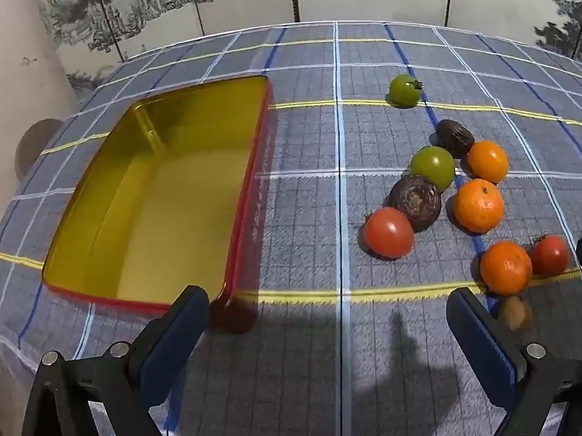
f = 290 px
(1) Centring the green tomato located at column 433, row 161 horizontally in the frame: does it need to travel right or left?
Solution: left
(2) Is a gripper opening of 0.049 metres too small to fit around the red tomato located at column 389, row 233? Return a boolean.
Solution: False
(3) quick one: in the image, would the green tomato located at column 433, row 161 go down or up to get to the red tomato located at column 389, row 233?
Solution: down
